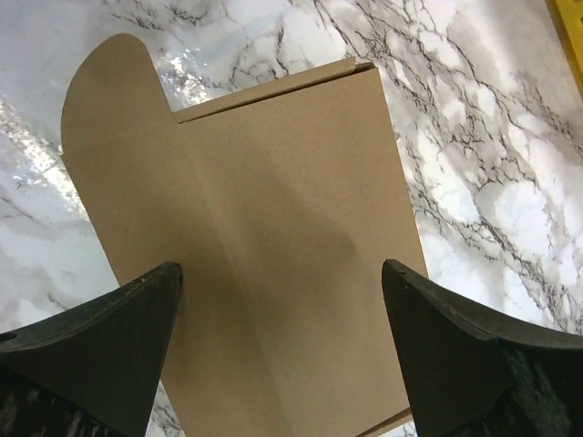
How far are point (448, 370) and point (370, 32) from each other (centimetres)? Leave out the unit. 19.6
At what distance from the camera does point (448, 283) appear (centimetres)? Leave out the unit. 24.9
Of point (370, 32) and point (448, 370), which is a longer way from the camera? point (370, 32)
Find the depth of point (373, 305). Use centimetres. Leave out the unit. 17.1
